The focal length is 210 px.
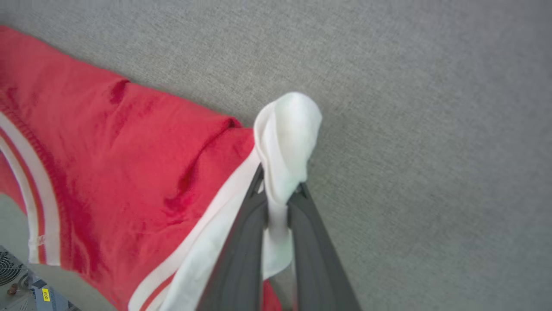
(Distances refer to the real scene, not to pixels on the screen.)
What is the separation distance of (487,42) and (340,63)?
105 millimetres

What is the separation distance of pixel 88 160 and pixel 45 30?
11.5 cm

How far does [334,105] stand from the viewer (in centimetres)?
14.2

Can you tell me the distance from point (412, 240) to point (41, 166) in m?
0.27

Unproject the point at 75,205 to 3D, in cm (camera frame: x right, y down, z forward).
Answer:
(-14.9, 3.9, 14.9)

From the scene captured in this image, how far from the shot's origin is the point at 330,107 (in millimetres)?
142

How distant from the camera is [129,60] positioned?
5.87 inches

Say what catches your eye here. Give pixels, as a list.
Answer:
- fan (7, 269)

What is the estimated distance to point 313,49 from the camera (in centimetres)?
14.1

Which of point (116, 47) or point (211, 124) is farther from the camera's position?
point (116, 47)

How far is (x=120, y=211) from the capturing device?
145 millimetres

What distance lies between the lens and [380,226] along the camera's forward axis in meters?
0.14

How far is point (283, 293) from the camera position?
0.501ft

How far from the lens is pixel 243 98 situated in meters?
0.14

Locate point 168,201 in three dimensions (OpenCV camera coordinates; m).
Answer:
(-0.070, 0.031, 0.137)

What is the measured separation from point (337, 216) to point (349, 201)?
0.01m
